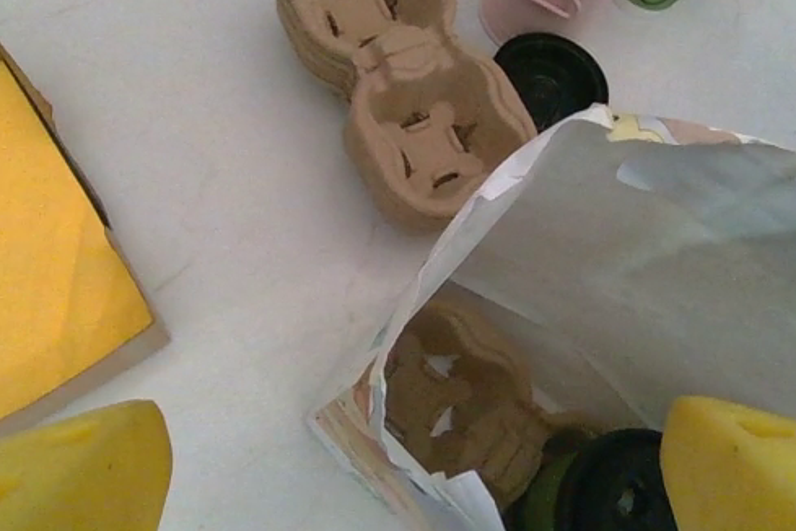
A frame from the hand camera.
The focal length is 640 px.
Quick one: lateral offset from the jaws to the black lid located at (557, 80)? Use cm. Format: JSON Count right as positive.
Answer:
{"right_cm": 11.1}
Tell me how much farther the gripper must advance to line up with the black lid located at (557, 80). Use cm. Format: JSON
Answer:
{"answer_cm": 40.7}
